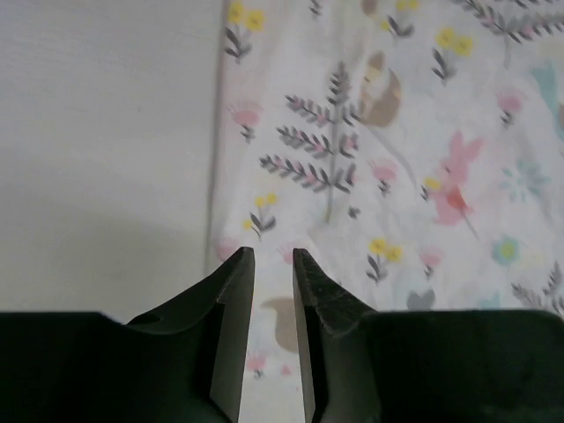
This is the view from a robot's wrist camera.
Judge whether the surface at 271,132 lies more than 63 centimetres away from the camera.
nope
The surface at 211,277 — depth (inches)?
4.2 inches
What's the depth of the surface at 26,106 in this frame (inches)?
9.6 inches
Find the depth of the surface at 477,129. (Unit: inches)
11.0 inches
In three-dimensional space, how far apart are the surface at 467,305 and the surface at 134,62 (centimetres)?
33.4 centimetres
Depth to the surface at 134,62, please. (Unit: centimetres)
24.6 centimetres
